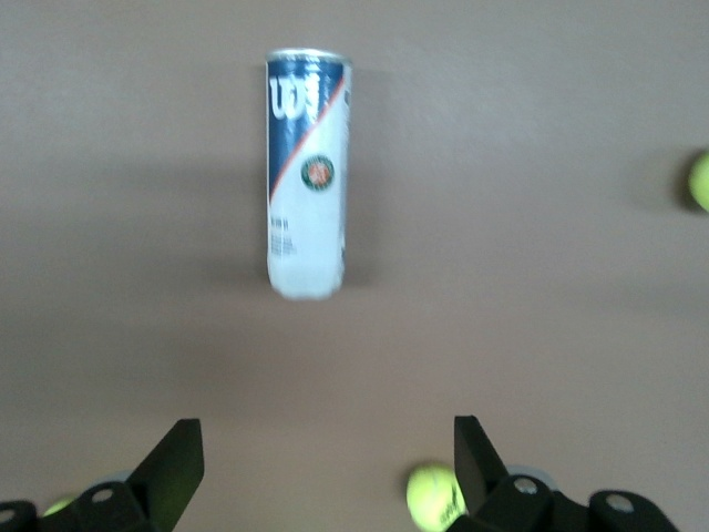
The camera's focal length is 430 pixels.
longest extent of the can seen at (308, 82): 8.2 in
width of the can seen at (308, 82): 2.7 in
